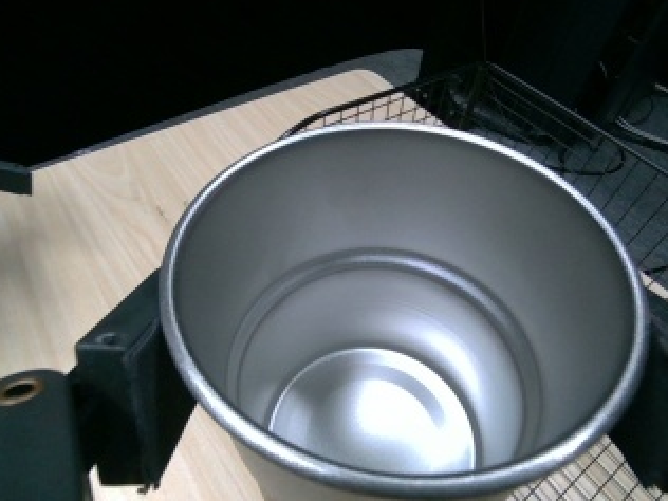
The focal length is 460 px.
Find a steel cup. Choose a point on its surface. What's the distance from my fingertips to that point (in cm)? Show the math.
Where the fingertips would meet: at (373, 282), depth: about 11.2 cm
Steel cup: at (398, 343), depth: about 13.0 cm
Forward = object depth - fingertip depth = 13.0 - 11.2 = 1.8 cm
Right of the fingertips: about 0.9 cm
Down from the fingertips: about 1.9 cm
Straight-line distance = sqrt(forward^2 + right^2 + down^2) = sqrt(1.8^2 + 0.9^2 + 1.9^2) = 2.8 cm
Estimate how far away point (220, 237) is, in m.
0.084
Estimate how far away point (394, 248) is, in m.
0.112
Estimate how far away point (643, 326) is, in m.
0.064
